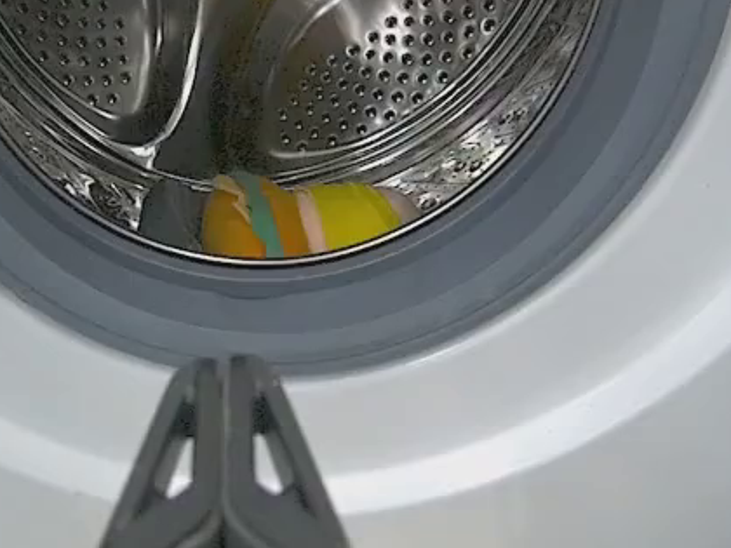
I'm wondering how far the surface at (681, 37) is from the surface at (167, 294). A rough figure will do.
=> approx. 252 millimeters
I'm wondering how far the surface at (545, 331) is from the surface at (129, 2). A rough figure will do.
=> approx. 426 millimeters
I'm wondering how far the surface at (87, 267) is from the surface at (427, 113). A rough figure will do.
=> approx. 397 millimeters
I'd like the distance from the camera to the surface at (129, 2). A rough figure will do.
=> approx. 649 millimeters
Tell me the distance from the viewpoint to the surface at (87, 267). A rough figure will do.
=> approx. 398 millimeters
